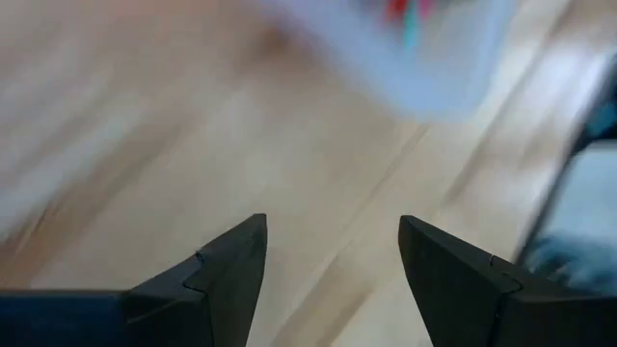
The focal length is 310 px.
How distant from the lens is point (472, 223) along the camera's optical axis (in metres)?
0.201

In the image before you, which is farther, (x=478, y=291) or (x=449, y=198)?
(x=449, y=198)

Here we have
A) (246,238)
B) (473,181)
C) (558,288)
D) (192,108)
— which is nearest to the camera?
(558,288)

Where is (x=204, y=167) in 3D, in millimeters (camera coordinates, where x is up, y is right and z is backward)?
(3, -38, -113)

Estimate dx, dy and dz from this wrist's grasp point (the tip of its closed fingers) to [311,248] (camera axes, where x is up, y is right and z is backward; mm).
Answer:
(-13, -10, -29)

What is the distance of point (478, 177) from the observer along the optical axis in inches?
7.97

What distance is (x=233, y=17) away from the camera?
0.382 feet

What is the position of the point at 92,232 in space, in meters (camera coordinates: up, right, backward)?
(-0.018, -0.068, -0.096)

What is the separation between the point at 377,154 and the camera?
0.156 meters

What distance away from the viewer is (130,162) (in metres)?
0.101

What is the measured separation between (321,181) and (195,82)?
65 mm

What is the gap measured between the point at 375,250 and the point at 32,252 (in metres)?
0.133

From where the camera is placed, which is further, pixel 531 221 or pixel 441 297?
pixel 531 221

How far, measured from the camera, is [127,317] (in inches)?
1.36

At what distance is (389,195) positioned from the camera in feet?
0.530

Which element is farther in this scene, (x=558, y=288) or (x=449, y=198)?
(x=449, y=198)

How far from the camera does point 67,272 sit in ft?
0.306

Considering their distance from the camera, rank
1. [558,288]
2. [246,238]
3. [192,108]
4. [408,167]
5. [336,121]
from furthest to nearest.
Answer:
[408,167] → [336,121] → [192,108] → [246,238] → [558,288]

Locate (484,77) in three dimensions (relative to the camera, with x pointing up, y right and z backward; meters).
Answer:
(0.065, 0.114, -0.204)

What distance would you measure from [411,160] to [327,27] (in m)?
0.081

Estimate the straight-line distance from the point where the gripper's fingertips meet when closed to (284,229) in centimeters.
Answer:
3.0

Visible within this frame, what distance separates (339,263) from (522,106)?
191 millimetres

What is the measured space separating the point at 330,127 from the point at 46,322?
12.0 cm

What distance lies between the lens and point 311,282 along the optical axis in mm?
139

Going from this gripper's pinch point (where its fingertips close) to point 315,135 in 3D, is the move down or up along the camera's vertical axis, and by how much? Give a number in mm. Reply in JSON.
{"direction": "up", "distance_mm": 37}

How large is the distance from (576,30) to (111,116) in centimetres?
36.8

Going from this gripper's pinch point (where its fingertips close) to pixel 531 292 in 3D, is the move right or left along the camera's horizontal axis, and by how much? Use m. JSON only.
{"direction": "right", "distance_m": 0.031}
